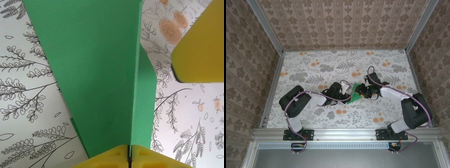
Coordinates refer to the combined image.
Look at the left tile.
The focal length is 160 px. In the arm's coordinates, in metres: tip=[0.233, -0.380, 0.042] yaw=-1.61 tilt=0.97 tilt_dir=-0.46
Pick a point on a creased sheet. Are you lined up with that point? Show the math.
Creased sheet: at (100, 70)
Where the gripper would land, going straight down: (111, 153)
Offset right in the image ~ -0.016 m
Offset up in the image ~ 0.058 m
Image right, in the arm's axes = (cos(yaw), sin(yaw)) = (cos(-1.61), sin(-1.61)) = (-0.039, -0.999)
Image up, in the arm's axes = (-sin(yaw), cos(yaw)) = (0.999, -0.039)
Move = offset right * image right + offset up * image up = -0.016 * (-0.039, -0.999) + 0.058 * (0.999, -0.039) = (0.059, 0.014) m
Goal = tip + move = (0.233, -0.380) + (0.059, 0.014) = (0.292, -0.366) m
Distance to move = sqrt(0.059**2 + 0.014**2) = 0.061 m
Lined up (within 0.02 m)? 0.061 >= 0.02, so no
